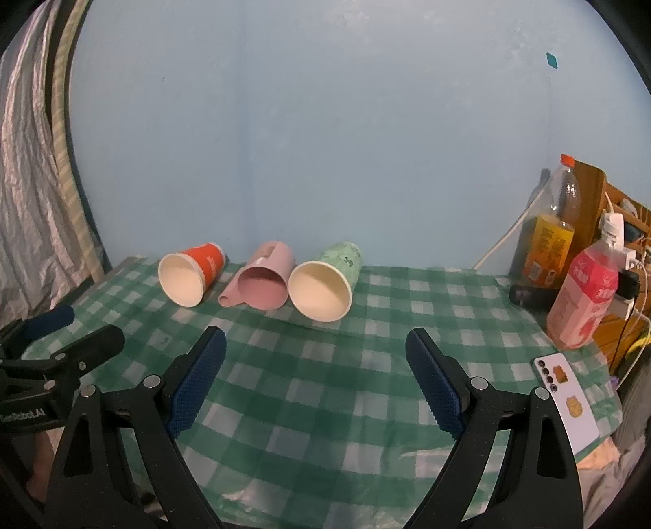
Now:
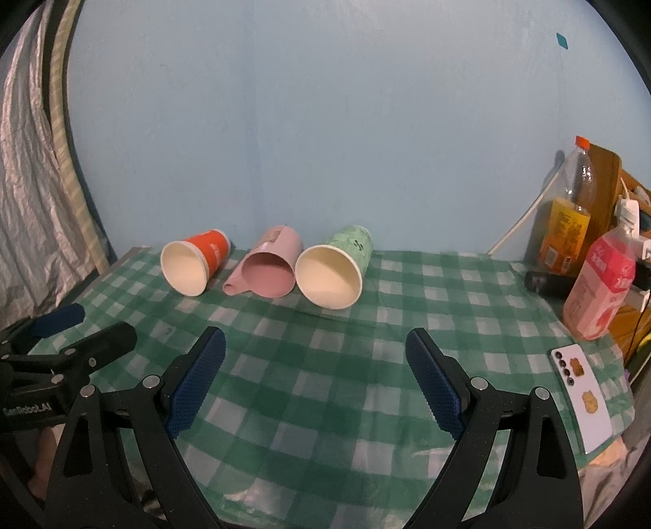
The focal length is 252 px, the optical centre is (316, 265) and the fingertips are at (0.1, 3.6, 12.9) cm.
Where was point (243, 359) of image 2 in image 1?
[238, 367]
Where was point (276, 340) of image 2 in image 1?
[269, 350]
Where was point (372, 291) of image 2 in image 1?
[361, 304]
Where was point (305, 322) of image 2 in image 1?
[297, 333]
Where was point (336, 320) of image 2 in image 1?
[327, 332]
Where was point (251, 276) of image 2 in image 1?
[246, 289]
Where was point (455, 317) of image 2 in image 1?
[440, 329]
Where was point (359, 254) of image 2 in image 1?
[348, 270]
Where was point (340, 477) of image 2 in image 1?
[332, 477]
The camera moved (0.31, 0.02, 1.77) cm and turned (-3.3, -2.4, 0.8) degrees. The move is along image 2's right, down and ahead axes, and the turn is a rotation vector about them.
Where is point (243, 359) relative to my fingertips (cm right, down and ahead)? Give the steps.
Same point in image 1: (238, 367)
Lens distortion: small
With the camera's turn undone = (238, 367) rotated by (3.3, 2.4, -0.8) degrees = (252, 350)
Shift in x = 252 − 243 = 9 px, too small to triangulate
Depth by eye ≈ 25.2 cm
Right of the camera ≈ -7.9 cm
Down from the camera ≈ 10.3 cm
From the fingertips = (right, down, depth) − fingertips = (-7.9, 10.3, 25.2) − (0.1, 3.6, 12.9) = (-8.0, 6.7, 12.3) cm
Is that point where the fingertips would close? no
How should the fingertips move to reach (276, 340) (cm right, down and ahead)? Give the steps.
Same point in image 1: (269, 350)
Lens distortion: small
With the camera's turn undone = (269, 350) rotated by (3.3, 2.4, -0.8) degrees = (282, 334)
Shift in x = 282 − 276 = 6 px, too small to triangulate
Depth by eye ≈ 27.5 cm
Right of the camera ≈ -4.5 cm
Down from the camera ≈ 8.6 cm
From the fingertips = (right, down, depth) − fingertips = (-4.5, 8.6, 27.5) − (0.1, 3.6, 12.9) = (-4.6, 5.0, 14.6) cm
Is that point where the fingertips would close? no
